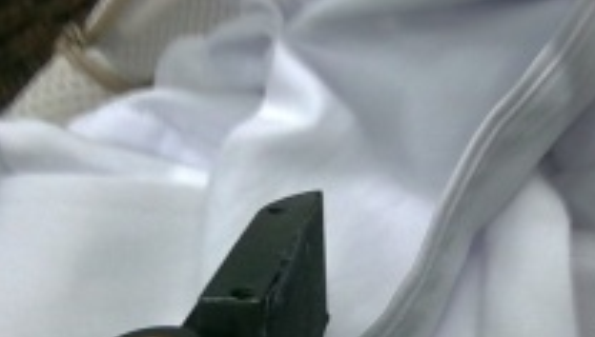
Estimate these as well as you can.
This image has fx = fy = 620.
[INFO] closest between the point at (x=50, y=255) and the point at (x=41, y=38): The point at (x=50, y=255).
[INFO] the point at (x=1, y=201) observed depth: 5.4 in.
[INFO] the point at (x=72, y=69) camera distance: 7.7 in.
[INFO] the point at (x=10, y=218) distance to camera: 5.2 in.
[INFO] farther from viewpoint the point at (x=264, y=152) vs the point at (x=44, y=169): The point at (x=44, y=169).
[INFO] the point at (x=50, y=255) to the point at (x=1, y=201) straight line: 0.8 in.
